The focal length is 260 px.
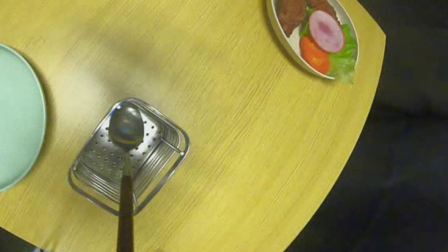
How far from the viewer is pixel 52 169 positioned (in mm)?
254

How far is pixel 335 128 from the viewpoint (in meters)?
0.41

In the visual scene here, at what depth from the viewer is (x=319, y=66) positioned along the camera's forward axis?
371 mm

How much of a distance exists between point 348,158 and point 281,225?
184 millimetres

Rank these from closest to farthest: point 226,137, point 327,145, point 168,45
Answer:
point 168,45
point 226,137
point 327,145

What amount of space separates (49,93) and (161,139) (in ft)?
0.48

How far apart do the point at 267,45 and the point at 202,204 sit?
0.869ft

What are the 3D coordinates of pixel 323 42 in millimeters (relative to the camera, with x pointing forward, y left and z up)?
(367, -165, 147)

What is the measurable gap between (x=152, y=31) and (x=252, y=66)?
137 mm

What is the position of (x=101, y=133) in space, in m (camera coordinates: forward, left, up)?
(0.247, 0.126, -0.008)

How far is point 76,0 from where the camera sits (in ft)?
0.83

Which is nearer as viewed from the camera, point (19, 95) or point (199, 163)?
point (19, 95)

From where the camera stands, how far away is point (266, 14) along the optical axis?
35.0 centimetres

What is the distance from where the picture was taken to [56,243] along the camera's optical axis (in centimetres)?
25.8

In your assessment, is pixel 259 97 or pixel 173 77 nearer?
pixel 173 77

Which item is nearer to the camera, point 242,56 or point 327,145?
point 242,56

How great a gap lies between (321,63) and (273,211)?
0.869ft

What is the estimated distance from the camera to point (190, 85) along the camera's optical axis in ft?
1.02

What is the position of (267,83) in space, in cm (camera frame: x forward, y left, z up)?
(35.3, -6.4, 6.6)

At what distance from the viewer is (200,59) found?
0.31 metres

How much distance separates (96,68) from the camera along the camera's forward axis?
0.880 feet

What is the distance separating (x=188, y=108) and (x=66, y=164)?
16.8cm

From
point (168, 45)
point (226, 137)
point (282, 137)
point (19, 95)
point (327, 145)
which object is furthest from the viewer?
point (327, 145)
